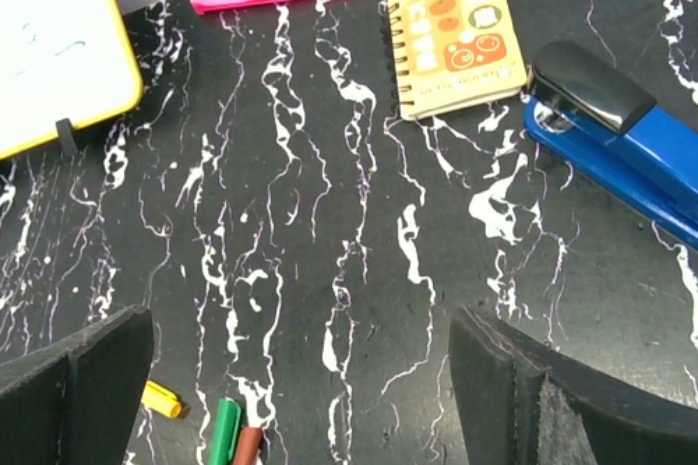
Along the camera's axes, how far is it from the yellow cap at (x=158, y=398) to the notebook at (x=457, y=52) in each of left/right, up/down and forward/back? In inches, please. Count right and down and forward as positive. (+7.8, -9.0, +0.2)
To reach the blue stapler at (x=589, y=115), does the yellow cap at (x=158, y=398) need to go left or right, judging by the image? right
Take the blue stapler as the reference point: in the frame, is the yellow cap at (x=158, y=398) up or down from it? down
